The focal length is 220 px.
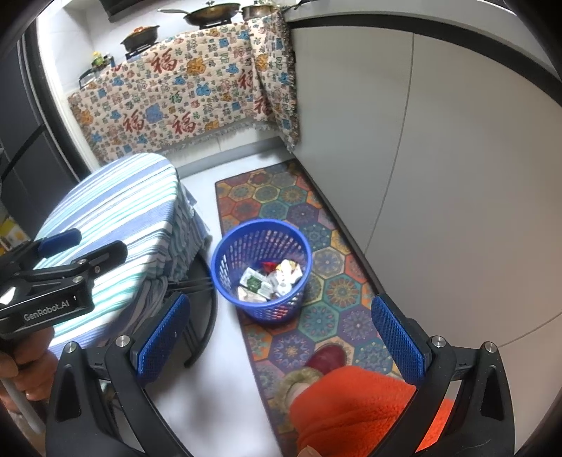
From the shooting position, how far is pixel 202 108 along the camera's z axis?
88.8cm

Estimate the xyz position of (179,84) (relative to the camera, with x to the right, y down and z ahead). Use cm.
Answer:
(-45.7, -68.5, 74.6)

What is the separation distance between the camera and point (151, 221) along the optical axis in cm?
35.1

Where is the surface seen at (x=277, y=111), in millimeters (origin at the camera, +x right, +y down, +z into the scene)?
(-4, -517, 818)

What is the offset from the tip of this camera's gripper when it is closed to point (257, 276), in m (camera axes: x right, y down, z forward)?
(-0.070, 0.105, 0.562)

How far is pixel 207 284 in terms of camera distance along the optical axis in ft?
2.441

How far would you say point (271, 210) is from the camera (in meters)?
0.955

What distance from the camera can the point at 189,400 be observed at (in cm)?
53.8

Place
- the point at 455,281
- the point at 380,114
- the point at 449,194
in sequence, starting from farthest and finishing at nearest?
the point at 380,114 > the point at 455,281 > the point at 449,194

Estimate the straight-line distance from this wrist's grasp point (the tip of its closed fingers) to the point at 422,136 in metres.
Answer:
0.330

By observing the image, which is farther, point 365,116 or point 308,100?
point 308,100

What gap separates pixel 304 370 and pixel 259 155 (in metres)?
1.140

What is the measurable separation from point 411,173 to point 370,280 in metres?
0.470

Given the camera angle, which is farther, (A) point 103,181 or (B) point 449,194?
(A) point 103,181

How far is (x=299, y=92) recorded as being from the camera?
26.40 inches

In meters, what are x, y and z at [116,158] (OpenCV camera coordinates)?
(-0.880, -0.403, 0.877)

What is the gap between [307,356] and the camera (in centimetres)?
58.5

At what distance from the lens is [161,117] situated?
2.747ft

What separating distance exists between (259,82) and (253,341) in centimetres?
105.6

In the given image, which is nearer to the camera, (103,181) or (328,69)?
(328,69)

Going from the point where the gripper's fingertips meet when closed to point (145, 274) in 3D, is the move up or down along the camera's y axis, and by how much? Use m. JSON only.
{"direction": "down", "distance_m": 0.032}

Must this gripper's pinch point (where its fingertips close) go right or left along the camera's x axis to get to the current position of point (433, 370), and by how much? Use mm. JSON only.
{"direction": "right", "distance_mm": 51}

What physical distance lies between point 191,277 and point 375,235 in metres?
0.645

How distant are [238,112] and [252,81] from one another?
0.188m

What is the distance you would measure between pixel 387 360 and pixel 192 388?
658 millimetres

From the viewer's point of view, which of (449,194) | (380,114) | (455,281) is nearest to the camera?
(449,194)

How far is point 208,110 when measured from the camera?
0.906 m
